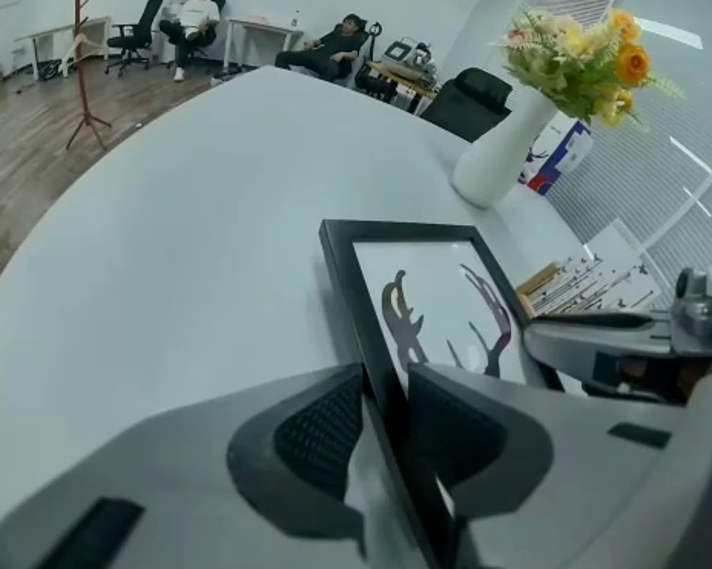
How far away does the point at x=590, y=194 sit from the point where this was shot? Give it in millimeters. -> approx. 757 mm
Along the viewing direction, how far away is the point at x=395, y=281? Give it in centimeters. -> approx. 14.4 cm
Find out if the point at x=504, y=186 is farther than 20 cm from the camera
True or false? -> true
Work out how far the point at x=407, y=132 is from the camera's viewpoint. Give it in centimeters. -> approx. 45.2 cm
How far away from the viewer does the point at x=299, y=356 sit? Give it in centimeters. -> approx. 14.1 cm
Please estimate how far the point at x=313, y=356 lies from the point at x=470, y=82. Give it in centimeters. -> approx. 146.1 cm
